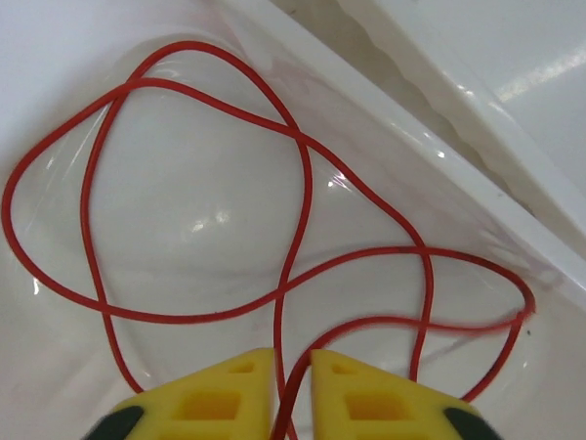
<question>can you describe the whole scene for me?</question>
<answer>a thin red cord lies in loose, overlapping loops on a shiny white surface that looks like the inside of a container. a raised white edge runs diagonally across the upper right. two yellow gripper fingers reach in from the bottom, with part of the cord passing up close to the camera between them.</answer>
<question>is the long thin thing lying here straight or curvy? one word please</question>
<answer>curvy</answer>
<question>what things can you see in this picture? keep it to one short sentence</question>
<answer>a red cord, a glossy white container and a pair of yellow gripper fingers.</answer>
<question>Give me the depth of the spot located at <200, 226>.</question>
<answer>Approx. 15.8 cm.</answer>
